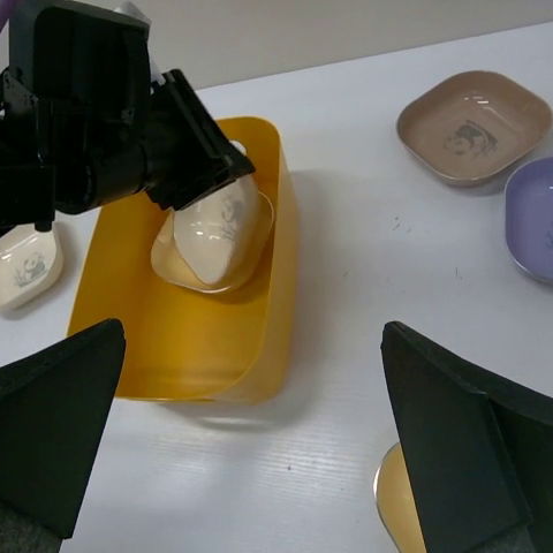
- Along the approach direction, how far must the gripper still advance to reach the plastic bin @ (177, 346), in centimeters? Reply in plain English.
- The axial distance from the jaws to the plastic bin @ (177, 346) is 19.3 cm.
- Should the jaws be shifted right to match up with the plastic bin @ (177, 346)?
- No.
